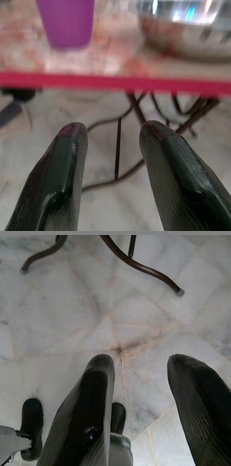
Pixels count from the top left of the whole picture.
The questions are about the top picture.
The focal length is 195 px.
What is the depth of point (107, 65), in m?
0.196
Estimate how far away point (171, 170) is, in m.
0.063
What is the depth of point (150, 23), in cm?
19.7
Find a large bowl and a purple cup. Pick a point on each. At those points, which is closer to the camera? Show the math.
Large bowl: pixel (194, 26), depth ≈ 16.3 cm
Purple cup: pixel (66, 21), depth ≈ 20.5 cm
Comparison: 16.3 < 20.5
Answer: large bowl
